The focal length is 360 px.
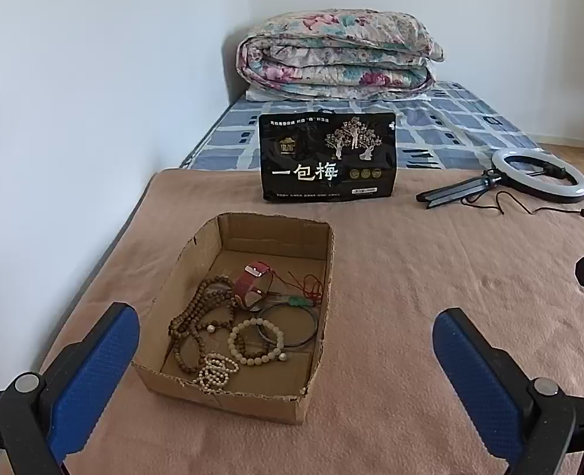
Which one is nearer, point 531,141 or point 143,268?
point 143,268

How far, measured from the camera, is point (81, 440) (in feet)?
0.223

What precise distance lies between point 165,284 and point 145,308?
0.244 feet

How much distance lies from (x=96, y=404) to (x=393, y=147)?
58.9cm

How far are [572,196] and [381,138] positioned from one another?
43.6 centimetres

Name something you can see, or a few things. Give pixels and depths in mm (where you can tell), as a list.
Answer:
- shallow cardboard box (319, 270)
- red watch (252, 285): 386 mm
- black snack bag (328, 165): 591 mm
- folded floral quilt (333, 52): 1106 mm
- ring light (537, 177)

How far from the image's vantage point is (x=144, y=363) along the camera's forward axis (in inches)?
12.54

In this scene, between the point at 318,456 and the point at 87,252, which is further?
the point at 87,252

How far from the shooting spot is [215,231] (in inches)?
19.23

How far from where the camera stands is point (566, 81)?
142.9 centimetres

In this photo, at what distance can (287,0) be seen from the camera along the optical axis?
138.1 cm

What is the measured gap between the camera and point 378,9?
1.375 metres

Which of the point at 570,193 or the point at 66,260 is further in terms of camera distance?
the point at 570,193

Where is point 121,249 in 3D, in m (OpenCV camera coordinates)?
(-0.267, 0.023, 0.520)

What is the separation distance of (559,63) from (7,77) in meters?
2.233

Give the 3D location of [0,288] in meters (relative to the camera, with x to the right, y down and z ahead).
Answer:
(-0.328, 0.066, 0.306)

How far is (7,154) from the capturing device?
1.020ft

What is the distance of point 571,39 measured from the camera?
1284 millimetres
